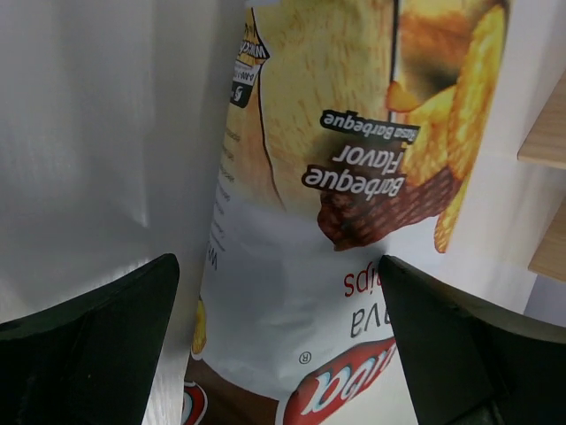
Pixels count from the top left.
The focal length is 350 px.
### Please compute the straight-line distance between the surface at (476,377) and the surface at (409,254). (Unit: centimetres)
7.7cm.

### how far the surface at (189,388) from the surface at (303,266)
(Unit: centimetres)
9.6cm.

### From where this photo was taken, how far away is the surface at (189,388) in centimetres?
16.6cm.

